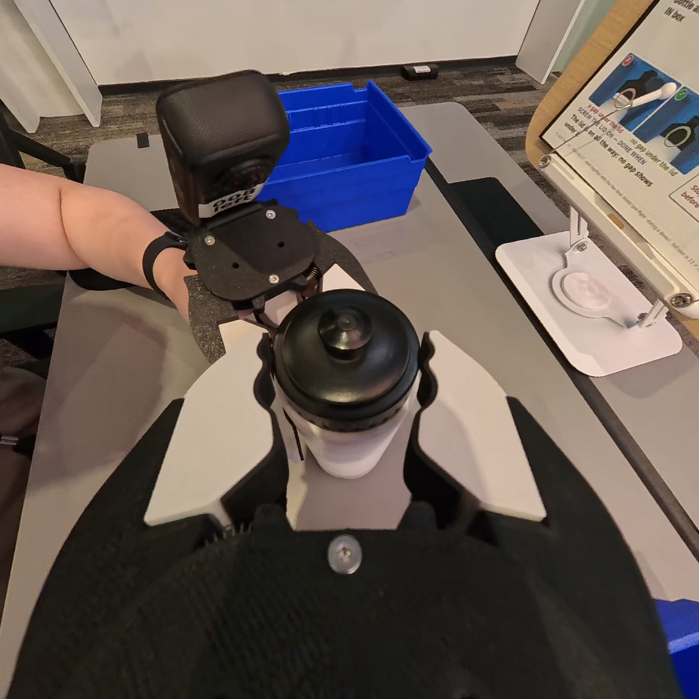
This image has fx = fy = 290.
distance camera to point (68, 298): 377 millimetres
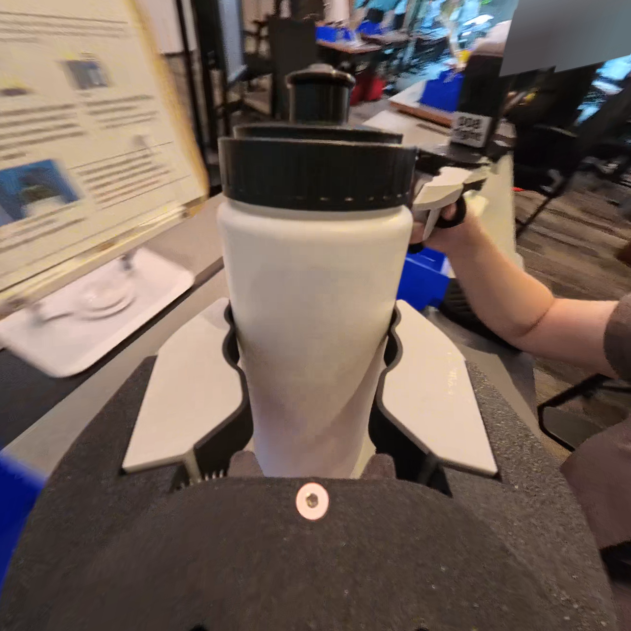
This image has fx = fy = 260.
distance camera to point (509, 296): 400 millimetres
